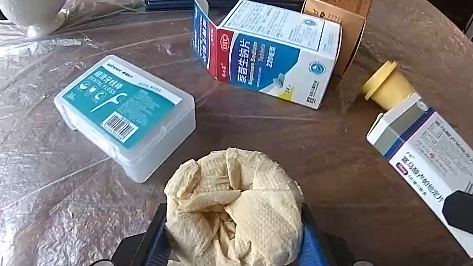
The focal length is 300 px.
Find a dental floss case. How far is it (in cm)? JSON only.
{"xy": [126, 115], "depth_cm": 15.3}
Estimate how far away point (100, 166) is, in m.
0.162
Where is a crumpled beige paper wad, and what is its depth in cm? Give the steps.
Pixel: (234, 214)
Edges: (165, 216), (301, 216)
Size in the image = 301 - 165 = 136 px
Physical size ≈ 4.8 cm
Distance = focal length * physical size / size in the image = 300 * 4.8 / 136 = 10.6 cm
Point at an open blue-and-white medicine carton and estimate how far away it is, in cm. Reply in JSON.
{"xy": [268, 52], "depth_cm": 17.3}
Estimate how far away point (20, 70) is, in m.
0.213
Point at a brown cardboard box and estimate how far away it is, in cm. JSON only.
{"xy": [345, 14], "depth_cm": 17.7}
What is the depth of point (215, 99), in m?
0.196
